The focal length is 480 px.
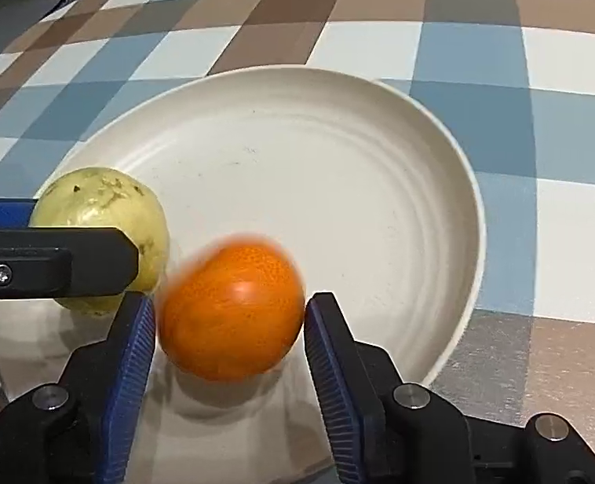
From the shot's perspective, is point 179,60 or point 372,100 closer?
point 372,100

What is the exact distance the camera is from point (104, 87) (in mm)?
313

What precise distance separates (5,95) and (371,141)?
0.338m

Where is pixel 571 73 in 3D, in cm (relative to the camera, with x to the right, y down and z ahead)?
(15.4, -8.6, 22.3)

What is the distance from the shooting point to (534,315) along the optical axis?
0.510ft

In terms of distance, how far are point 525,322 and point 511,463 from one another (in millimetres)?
93

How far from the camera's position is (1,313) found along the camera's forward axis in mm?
169

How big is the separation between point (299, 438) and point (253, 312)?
2.18 inches

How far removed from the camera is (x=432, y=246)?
172mm

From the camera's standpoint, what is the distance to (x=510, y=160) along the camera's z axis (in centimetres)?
19.9

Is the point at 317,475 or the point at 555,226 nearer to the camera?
the point at 317,475

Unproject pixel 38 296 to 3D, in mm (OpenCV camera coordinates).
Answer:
(-68, 16, 115)

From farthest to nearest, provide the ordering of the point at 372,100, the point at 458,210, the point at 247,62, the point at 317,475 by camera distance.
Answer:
the point at 247,62 > the point at 372,100 > the point at 458,210 > the point at 317,475

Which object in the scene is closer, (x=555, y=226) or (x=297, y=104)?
(x=555, y=226)

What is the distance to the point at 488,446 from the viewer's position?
0.247 ft

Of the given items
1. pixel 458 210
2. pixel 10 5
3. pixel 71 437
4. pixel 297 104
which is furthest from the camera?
pixel 10 5

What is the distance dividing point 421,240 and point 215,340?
97 millimetres

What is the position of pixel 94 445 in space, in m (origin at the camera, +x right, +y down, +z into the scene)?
(-0.032, 0.035, 0.070)

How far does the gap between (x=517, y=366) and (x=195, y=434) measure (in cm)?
10.9

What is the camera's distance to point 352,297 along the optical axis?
17.2 cm

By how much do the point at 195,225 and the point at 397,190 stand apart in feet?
0.289

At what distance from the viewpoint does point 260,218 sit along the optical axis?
203 millimetres

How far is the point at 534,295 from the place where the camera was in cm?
16.0
